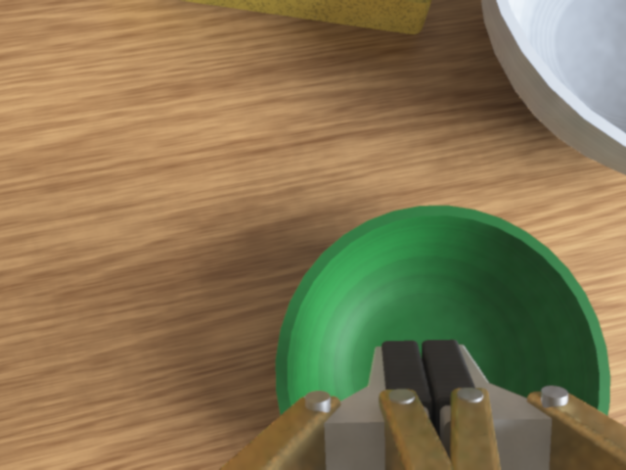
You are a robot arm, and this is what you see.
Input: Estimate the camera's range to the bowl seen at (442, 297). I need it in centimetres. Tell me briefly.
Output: It's about 18.7 centimeters away.
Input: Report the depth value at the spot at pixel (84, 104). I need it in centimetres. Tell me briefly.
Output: That's 20.3 centimeters.
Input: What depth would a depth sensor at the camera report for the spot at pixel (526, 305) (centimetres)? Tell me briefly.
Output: I'd say 17.8 centimeters.
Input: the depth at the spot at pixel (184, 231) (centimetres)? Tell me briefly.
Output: The camera is 19.4 centimeters from the spot at pixel (184, 231).
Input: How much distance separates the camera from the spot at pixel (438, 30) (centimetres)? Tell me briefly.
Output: About 21.3 centimeters from the camera.
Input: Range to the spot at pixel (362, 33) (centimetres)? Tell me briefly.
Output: The depth is 21.2 centimeters.
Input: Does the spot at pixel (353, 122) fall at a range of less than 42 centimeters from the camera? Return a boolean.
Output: true
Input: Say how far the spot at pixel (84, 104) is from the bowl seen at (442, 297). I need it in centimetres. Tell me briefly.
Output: ~12.8 centimeters
